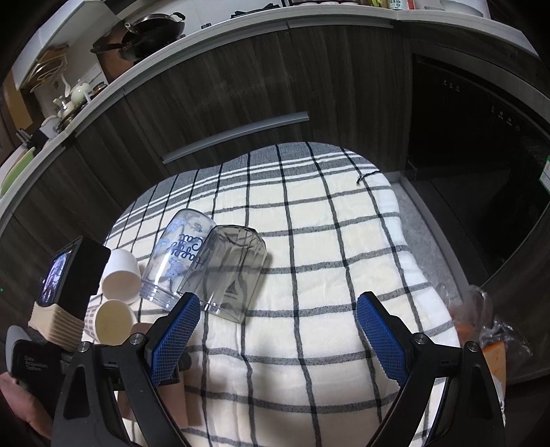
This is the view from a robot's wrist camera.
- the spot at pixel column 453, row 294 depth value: 53.9 cm.
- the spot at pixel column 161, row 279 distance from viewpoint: 20.0 cm.
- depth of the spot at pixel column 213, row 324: 21.9 cm.
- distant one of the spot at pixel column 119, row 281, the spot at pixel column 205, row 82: The spot at pixel column 205, row 82.
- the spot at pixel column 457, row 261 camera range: 53.7 cm.
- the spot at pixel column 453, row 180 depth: 49.1 cm.
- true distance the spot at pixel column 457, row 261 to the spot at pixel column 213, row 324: 76.5 cm.
